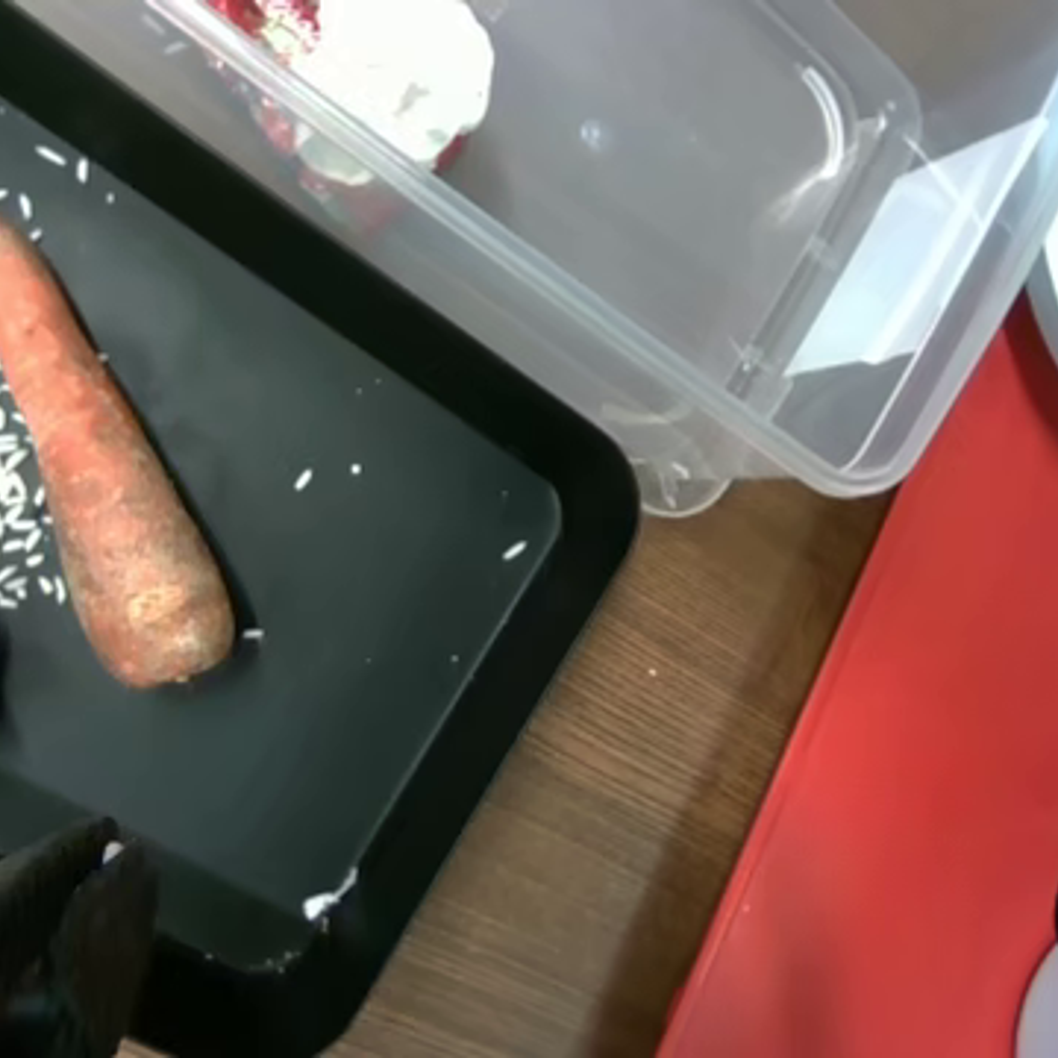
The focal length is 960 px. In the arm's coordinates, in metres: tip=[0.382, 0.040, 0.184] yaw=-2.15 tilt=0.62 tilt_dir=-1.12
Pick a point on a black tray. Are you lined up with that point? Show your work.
Black tray: at (401, 621)
Spot straight below the gripper: (369, 685)
Error right in the picture ≈ 0.009 m
Error up in the picture ≈ 0.019 m
Picture right, in the arm's axes = (cos(yaw), sin(yaw)) = (cos(-2.15), sin(-2.15)) = (-0.547, -0.837)
Picture up, in the arm's axes = (-sin(yaw), cos(yaw)) = (0.837, -0.547)
Move = error right * picture right + error up * picture up = 0.009 * (-0.547, -0.837) + 0.019 * (0.837, -0.547) = (0.011, -0.018) m
Goal = tip + move = (0.382, 0.040) + (0.011, -0.018) = (0.393, 0.022) m
Distance to move = sqrt(0.011^2 + (-0.018)^2) = 0.021 m
Lined up (within 0.02 m)? 0.021 >= 0.02, so no
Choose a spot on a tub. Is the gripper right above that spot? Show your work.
Tub: at (839, 268)
Spot straight below the gripper: (369, 685)
Error right in the picture ≈ 0.148 m
Error up in the picture ≈ 0.136 m
Picture right, in the arm's axes = (cos(yaw), sin(yaw)) = (cos(-2.15), sin(-2.15)) = (-0.547, -0.837)
Picture up, in the arm's axes = (-sin(yaw), cos(yaw)) = (0.837, -0.547)
Move = error right * picture right + error up * picture up = 0.148 * (-0.547, -0.837) + 0.136 * (0.837, -0.547) = (0.033, -0.198) m
Goal = tip + move = (0.382, 0.040) + (0.033, -0.198) = (0.415, -0.158) m
Distance to move = sqrt(0.033^2 + (-0.198)^2) = 0.201 m
Lined up (within 0.02 m)? 0.201 >= 0.02, so no
